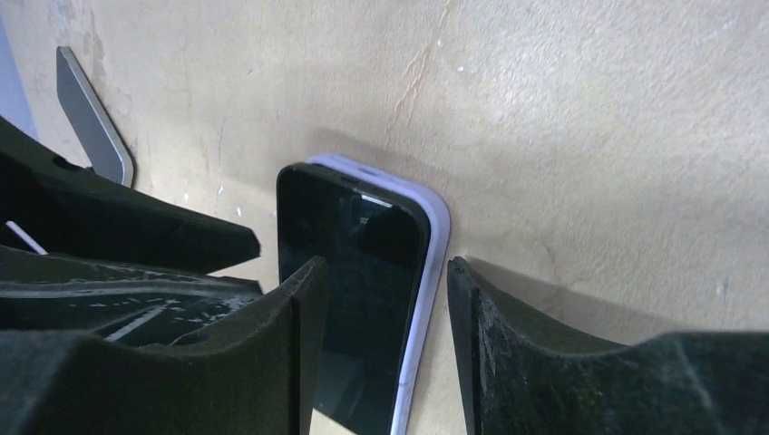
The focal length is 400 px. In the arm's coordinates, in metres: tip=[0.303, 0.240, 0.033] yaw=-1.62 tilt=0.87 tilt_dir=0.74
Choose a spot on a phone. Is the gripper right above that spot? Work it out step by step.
Phone: pixel (361, 217)
Going straight down, the gripper lands at: (394, 260)
Error right in the image ≈ -0.014 m
Error up in the image ≈ 0.015 m
Image right, in the arm's axes = (cos(yaw), sin(yaw)) = (cos(-1.62), sin(-1.62)) = (-0.049, -0.999)
Image up, in the arm's axes = (-sin(yaw), cos(yaw)) = (0.999, -0.049)
Move = error right × image right + error up × image up = -0.014 × (-0.049, -0.999) + 0.015 × (0.999, -0.049) = (0.016, 0.013) m
Goal = tip + move = (0.303, 0.240) + (0.016, 0.013) = (0.319, 0.253) m
Distance to move = √(0.016² + 0.013²) = 0.021 m
Lined up (within 0.02 m)? 0.021 ≥ 0.02, so no
